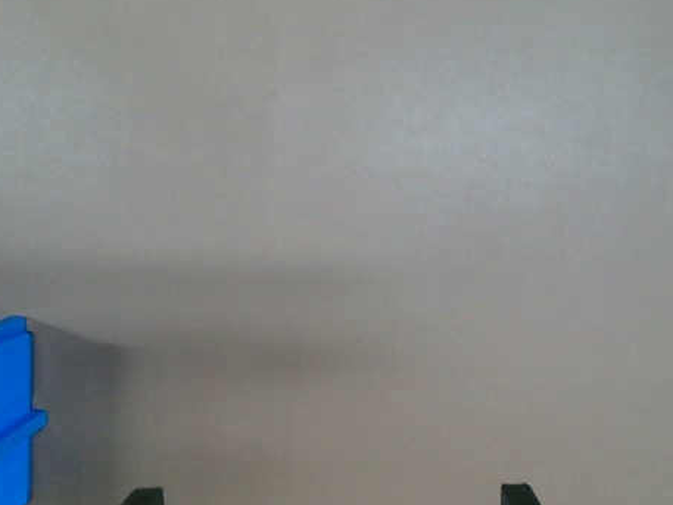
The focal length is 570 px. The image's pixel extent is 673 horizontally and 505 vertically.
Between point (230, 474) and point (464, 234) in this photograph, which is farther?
point (230, 474)

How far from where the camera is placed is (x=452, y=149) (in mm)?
624

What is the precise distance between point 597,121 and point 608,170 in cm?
5.4

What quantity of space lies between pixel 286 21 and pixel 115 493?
23.67 inches

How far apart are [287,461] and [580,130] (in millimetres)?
512

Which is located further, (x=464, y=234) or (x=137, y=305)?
(x=137, y=305)

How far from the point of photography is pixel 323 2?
2.028ft

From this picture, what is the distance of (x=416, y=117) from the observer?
62.3 cm

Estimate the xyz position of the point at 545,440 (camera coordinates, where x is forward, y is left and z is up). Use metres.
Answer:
(0.654, -0.250, -0.225)

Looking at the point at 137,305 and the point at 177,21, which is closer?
the point at 177,21

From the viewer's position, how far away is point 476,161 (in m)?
0.623

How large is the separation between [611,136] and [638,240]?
12.0cm

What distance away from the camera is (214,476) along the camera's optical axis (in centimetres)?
70.0

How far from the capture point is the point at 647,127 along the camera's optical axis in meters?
0.601

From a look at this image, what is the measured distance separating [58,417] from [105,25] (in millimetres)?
462

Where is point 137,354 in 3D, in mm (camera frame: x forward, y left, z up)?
(688, 236, -122)

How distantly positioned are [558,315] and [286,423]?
0.345 metres

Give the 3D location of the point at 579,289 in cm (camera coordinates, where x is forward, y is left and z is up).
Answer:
(62.9, -27.6, -4.2)

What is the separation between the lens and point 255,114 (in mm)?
640

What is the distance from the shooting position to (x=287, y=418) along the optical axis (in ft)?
2.234

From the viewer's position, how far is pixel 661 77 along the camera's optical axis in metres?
0.593
